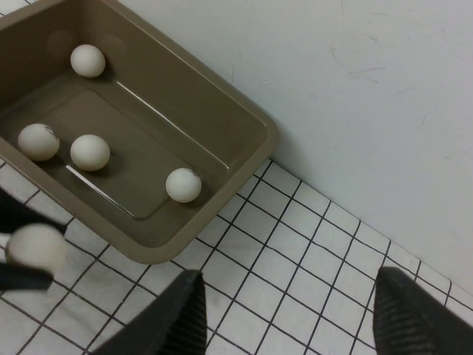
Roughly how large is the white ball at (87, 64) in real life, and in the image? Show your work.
Actual span ≈ 3.9 cm
Edges: (87, 44), (87, 77)
Span in the image = 77 - 44 = 33 px
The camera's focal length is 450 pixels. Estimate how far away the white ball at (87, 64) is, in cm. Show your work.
Distance = focal length · actual span / span in the image = 450 · 3.9 / 33 = 53.2 cm
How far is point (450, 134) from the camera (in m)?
0.45
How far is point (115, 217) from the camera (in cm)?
49.0
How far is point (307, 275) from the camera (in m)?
0.53
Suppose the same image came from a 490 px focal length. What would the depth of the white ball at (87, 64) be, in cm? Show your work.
Distance = focal length · actual span / span in the image = 490 · 3.9 / 33 = 57.9 cm
